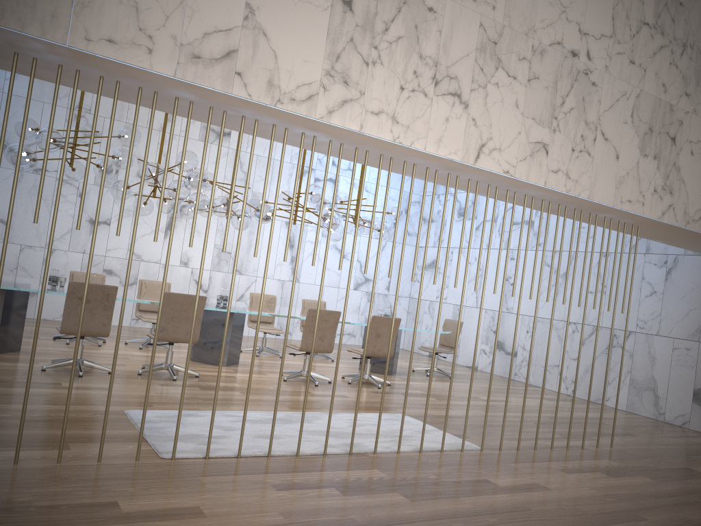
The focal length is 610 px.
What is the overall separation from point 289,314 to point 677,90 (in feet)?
16.2

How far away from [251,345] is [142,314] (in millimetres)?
2379

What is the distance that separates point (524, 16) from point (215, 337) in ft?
18.3

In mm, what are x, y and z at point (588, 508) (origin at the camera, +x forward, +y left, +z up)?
(4401, -1725, -1779)

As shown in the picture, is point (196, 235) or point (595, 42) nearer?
point (595, 42)

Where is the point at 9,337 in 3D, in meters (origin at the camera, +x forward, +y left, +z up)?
(7.18, 4.03, -0.89)

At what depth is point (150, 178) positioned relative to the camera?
24.3ft

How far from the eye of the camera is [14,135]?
10.3m

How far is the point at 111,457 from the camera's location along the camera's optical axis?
4.05 m

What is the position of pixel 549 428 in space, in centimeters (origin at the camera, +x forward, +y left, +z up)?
(724, -237, -197)

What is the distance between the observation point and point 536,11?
17.7 ft

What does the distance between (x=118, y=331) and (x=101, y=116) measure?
27.2 ft

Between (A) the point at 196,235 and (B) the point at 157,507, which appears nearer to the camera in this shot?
(B) the point at 157,507

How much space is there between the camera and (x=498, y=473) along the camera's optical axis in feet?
16.4

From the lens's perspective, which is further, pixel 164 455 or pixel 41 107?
pixel 41 107

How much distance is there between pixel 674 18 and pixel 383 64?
3838 mm

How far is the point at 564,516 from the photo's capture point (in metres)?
4.15

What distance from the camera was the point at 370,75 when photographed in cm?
454

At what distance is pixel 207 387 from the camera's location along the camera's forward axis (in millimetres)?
6782

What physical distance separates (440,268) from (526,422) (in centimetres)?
671

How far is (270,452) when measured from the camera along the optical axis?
4.55m

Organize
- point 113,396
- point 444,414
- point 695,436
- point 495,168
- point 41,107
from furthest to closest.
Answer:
point 41,107
point 695,436
point 444,414
point 113,396
point 495,168

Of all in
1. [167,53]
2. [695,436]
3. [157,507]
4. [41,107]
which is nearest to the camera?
[157,507]
